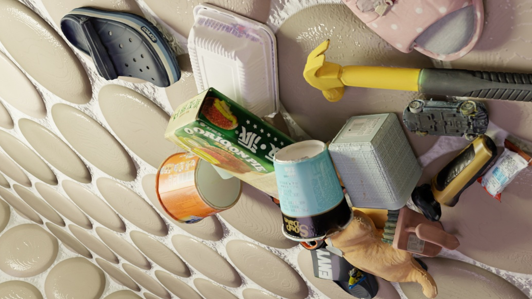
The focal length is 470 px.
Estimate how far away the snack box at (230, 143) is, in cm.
74.4
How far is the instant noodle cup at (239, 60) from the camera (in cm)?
70.5
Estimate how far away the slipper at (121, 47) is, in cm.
78.4
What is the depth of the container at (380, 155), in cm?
66.7
